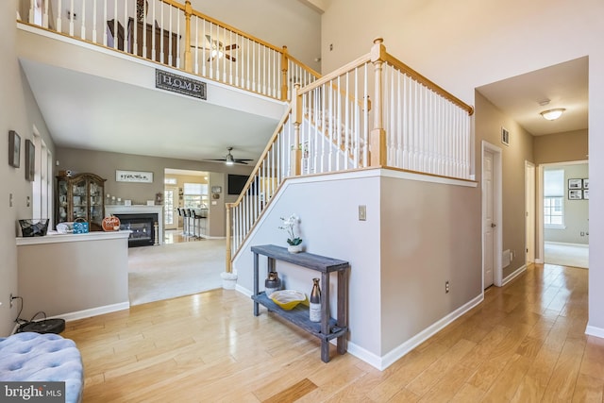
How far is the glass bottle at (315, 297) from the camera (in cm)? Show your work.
Edge pixels: (315, 277), (315, 322)
True span ≈ 37.8 cm
Span in the image = 322 − 277 = 45 px
Focal length ≈ 270 px
Depth = focal length × true span ÷ span in the image = 270 × 37.8 ÷ 45 = 226.8 cm
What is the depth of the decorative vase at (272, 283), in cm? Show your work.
Edge pixels: (270, 271), (270, 295)
True span ≈ 25.9 cm
Span in the image = 295 − 271 = 24 px
Depth = focal length × true span ÷ span in the image = 270 × 25.9 ÷ 24 = 291.4 cm
